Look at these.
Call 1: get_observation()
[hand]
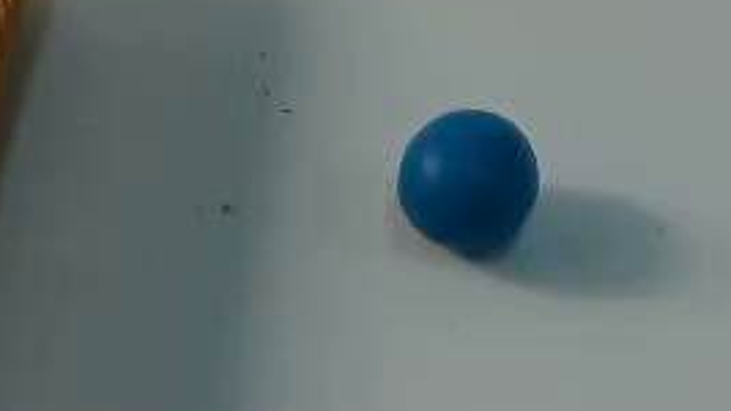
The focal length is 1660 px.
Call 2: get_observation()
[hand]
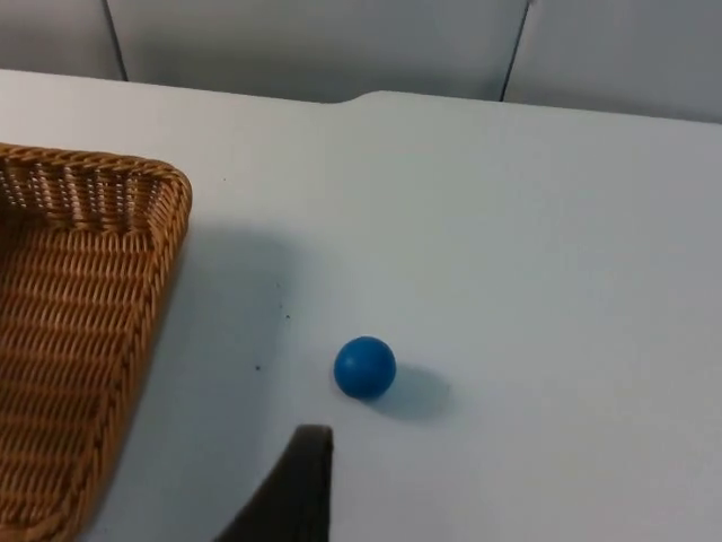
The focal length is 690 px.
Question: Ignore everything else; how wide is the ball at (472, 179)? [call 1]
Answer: Approx. 1.7 in.

